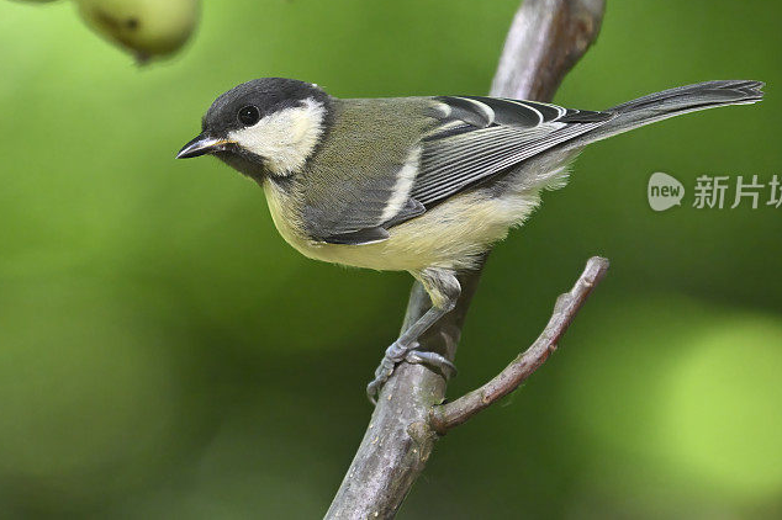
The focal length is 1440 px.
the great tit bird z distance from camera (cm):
33.7
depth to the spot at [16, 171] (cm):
42.3
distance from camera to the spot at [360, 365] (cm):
42.4
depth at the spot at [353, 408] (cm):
42.1
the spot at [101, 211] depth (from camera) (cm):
42.3
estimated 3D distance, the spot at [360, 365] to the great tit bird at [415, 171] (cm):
10.5
